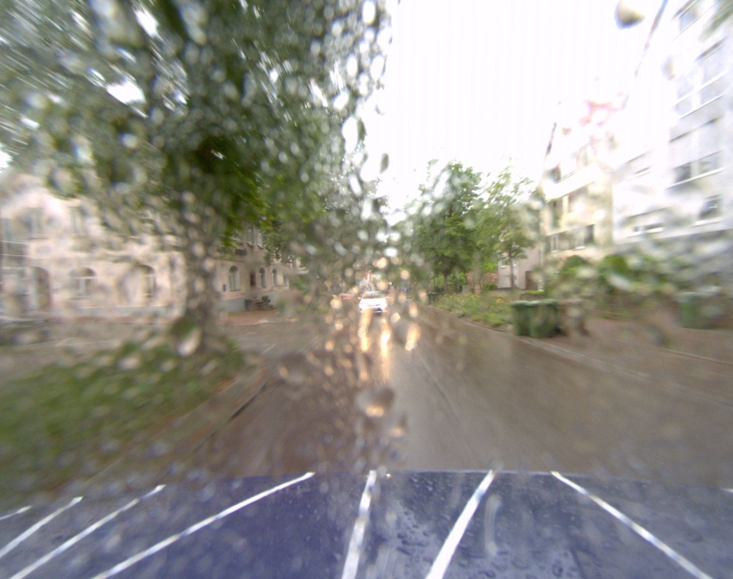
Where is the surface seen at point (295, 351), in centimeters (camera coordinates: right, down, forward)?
(-202, 177, 1017)

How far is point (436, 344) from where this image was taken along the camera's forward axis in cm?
1015

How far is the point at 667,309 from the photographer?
1146 centimetres

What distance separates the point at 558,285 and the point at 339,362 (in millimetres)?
17113

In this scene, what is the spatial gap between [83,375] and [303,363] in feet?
13.2

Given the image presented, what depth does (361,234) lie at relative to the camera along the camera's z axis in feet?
75.8

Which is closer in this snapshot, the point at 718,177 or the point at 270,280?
the point at 718,177

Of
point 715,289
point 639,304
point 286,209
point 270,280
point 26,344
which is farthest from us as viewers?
point 270,280

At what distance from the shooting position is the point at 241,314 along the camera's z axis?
74.8ft

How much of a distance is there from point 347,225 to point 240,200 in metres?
18.5

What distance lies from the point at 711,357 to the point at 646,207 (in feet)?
43.4

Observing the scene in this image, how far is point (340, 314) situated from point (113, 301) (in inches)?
485

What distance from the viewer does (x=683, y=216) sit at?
15.0 meters

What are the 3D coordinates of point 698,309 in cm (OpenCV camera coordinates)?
(955, 58, 994)

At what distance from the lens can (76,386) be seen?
4.70 m

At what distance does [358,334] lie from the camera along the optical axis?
13.1 m

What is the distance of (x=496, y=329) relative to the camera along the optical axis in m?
12.9

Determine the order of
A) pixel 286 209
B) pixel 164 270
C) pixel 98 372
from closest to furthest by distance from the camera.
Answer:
pixel 98 372, pixel 286 209, pixel 164 270

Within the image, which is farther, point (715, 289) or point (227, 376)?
point (715, 289)

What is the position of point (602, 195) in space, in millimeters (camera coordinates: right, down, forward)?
(14071, -5549, 20814)

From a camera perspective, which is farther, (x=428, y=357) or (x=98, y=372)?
(x=428, y=357)

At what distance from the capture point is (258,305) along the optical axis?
2636 cm

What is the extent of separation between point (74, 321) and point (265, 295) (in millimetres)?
12848
